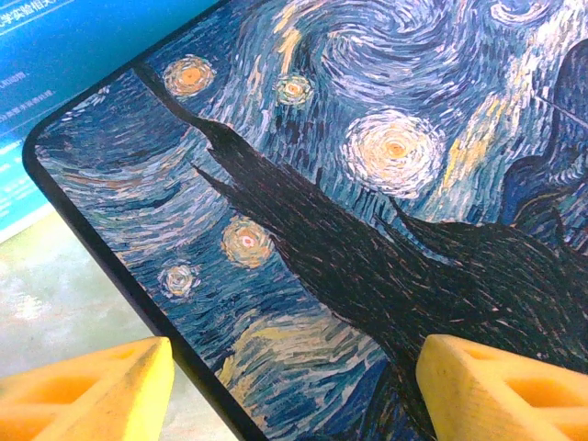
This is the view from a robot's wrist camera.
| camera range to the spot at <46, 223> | 194 mm |
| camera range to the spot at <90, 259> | 187 mm |
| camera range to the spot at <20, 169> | 158 mm |
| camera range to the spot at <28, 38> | 118 mm |
